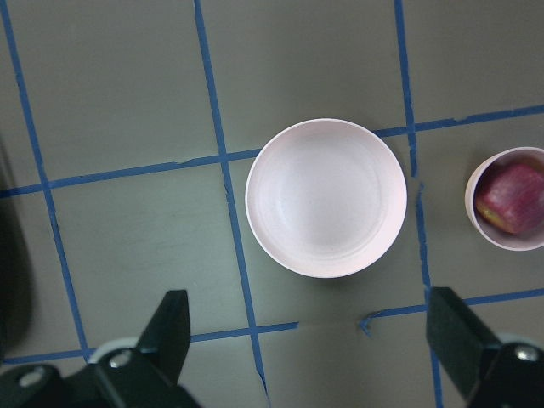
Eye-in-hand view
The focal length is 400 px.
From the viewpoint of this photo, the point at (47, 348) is 55.6 cm away.
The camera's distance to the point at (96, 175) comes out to 51.7 cm.
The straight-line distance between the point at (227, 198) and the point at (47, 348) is 33.5 cm.
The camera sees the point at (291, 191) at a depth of 50.7 cm.
